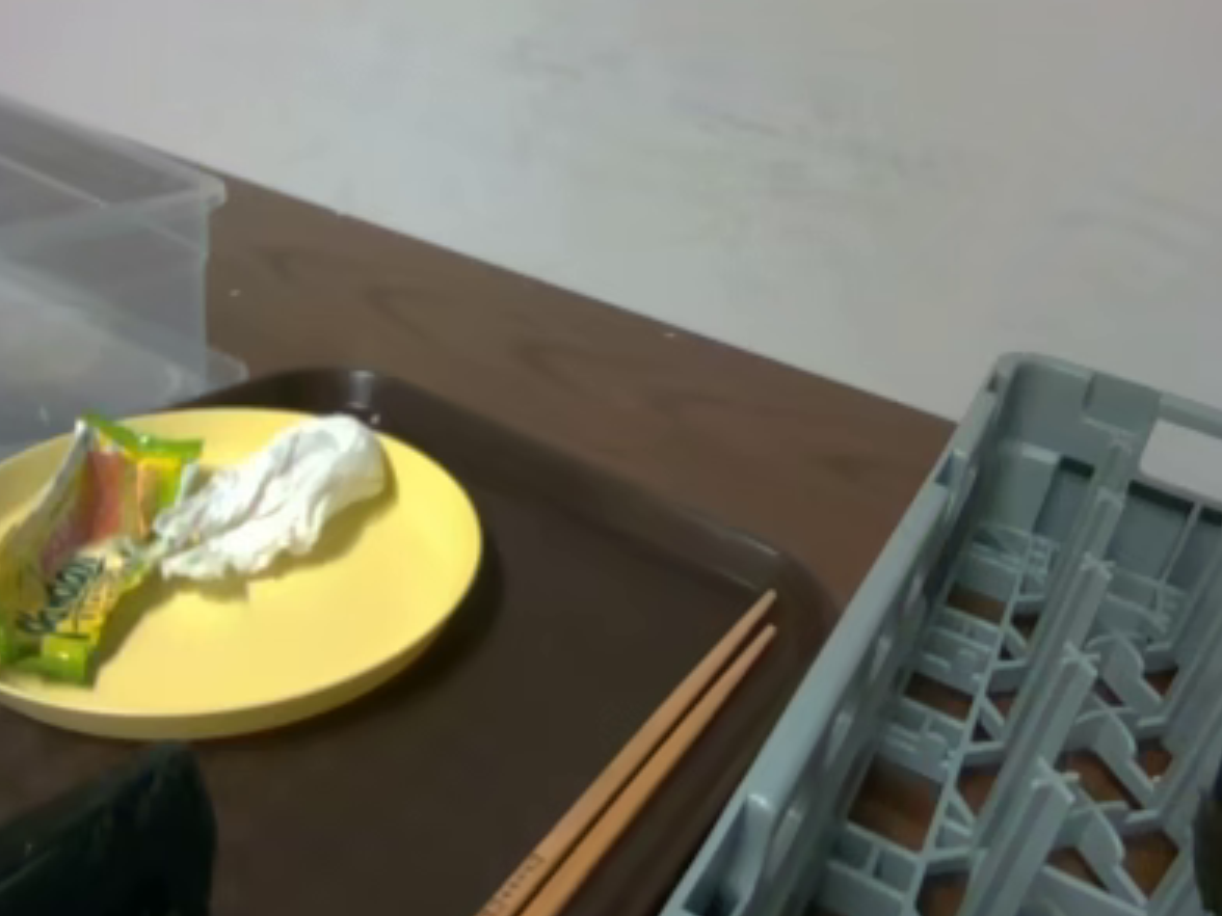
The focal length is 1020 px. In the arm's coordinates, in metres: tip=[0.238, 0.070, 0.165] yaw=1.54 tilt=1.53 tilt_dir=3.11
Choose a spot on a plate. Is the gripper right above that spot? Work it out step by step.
Plate: pixel (238, 655)
Going straight down, the gripper lands: below the picture
Error right in the picture ≈ -0.129 m
Error up in the picture ≈ 0.196 m
Picture right, in the arm's axes = (cos(yaw), sin(yaw)) = (cos(1.54), sin(1.54)) = (0.031, 1.000)
Picture up, in the arm's axes = (-sin(yaw), cos(yaw)) = (-1.000, 0.031)
Move = error right · picture right + error up · picture up = -0.129 · (0.031, 1.000) + 0.196 · (-1.000, 0.031) = (-0.200, -0.123) m
Target = tip + move = (0.238, 0.070) + (-0.200, -0.123) = (0.038, -0.053) m
Length of the move = √((-0.200)² + (-0.123)²) = 0.235 m
Lined up (within 0.02 m)? 0.235 ≥ 0.02, so no
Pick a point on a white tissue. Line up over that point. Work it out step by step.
White tissue: pixel (257, 509)
Going straight down, the gripper lands: below the picture
Error right in the picture ≈ -0.146 m
Error up in the picture ≈ 0.258 m
Picture right, in the arm's axes = (cos(yaw), sin(yaw)) = (cos(1.54), sin(1.54)) = (0.031, 1.000)
Picture up, in the arm's axes = (-sin(yaw), cos(yaw)) = (-1.000, 0.031)
Move = error right · picture right + error up · picture up = -0.146 · (0.031, 1.000) + 0.258 · (-1.000, 0.031) = (-0.263, -0.138) m
Target = tip + move = (0.238, 0.070) + (-0.263, -0.138) = (-0.025, -0.068) m
Length of the move = √((-0.263)² + (-0.138)²) = 0.297 m
Lined up before moving (within 0.02 m)? 0.297 ≥ 0.02, so no
